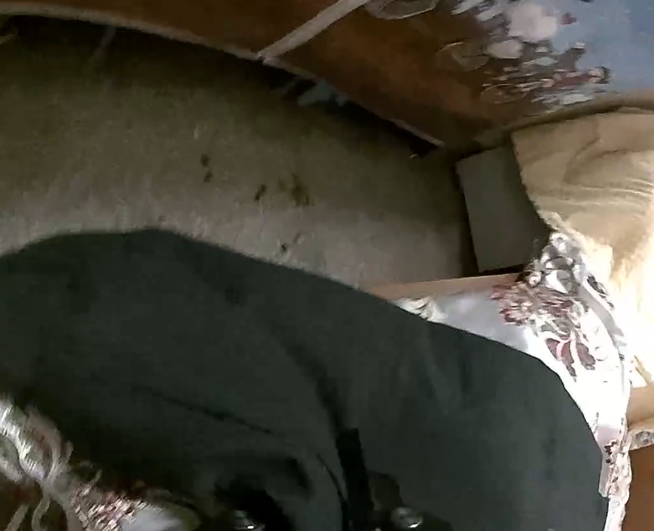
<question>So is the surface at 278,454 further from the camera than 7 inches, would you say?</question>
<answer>No</answer>
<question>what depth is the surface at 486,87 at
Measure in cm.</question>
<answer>62.3 centimeters</answer>
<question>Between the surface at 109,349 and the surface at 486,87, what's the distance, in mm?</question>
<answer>717 millimeters</answer>
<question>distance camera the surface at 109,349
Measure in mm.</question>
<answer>101 millimeters</answer>
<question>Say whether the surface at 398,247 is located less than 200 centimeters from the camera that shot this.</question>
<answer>Yes</answer>
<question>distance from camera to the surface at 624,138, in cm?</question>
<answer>85.2 centimeters</answer>
